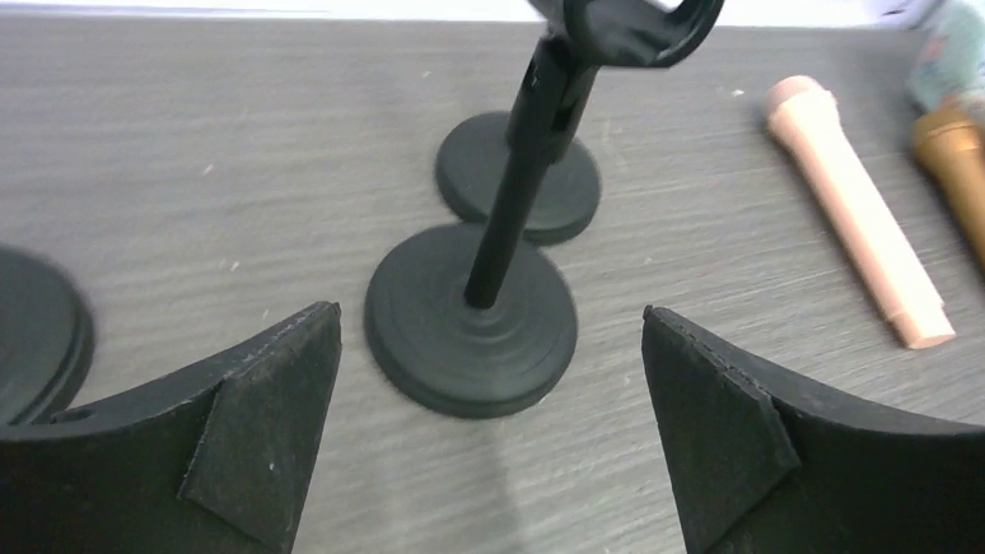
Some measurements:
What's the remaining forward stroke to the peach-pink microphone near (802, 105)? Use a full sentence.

Counting only the direction the gripper points, the peach-pink microphone near (802, 105) is ahead of the jaw tips by 11.1 inches.

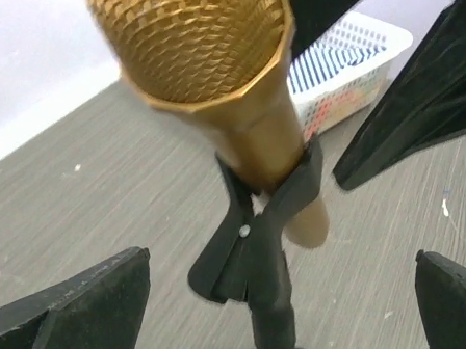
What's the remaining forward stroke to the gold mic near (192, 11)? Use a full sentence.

Counting only the direction the gripper points, the gold mic near (192, 11) is ahead of the jaw tips by 0.5 inches.

